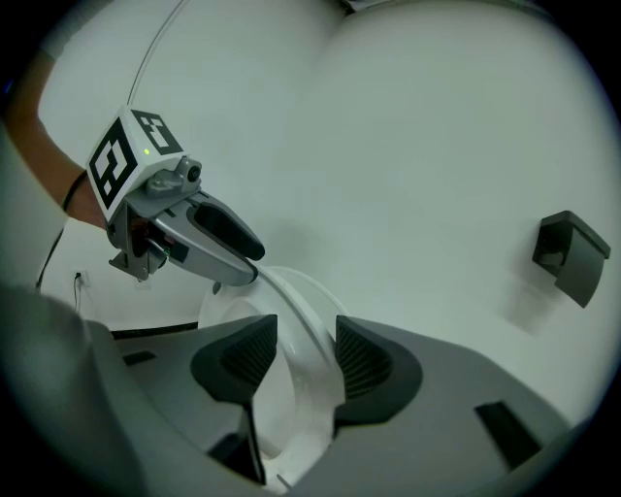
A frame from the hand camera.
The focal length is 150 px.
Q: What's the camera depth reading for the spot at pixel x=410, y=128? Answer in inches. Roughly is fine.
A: 12in
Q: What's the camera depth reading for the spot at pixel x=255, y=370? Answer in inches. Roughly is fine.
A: 3in
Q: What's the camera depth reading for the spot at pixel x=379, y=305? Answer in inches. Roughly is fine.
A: 14in
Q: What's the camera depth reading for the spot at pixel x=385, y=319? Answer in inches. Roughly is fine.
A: 14in
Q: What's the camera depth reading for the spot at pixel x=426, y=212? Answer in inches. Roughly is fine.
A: 12in
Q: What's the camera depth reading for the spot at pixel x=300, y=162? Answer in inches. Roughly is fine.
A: 22in
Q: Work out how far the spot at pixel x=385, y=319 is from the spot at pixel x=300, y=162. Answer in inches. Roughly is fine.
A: 25in
